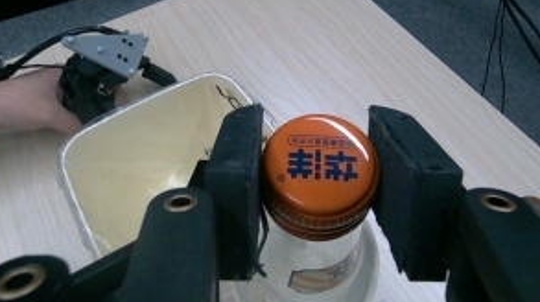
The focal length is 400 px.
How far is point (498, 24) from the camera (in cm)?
156.1
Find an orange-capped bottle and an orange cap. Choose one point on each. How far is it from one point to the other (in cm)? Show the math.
Orange-capped bottle: pixel (305, 207), depth ≈ 8.2 cm
Orange cap: pixel (321, 166), depth ≈ 8.8 cm
Offset in the image plane ≈ 0.9 cm
Depth offset = 8.8 - 8.2 = 0.6 cm
Straight-line distance = √(offset in the image plane² + depth offset²) = √(0.9² + 0.6²) = 1.1 cm
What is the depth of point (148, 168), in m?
0.408
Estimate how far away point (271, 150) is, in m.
0.091
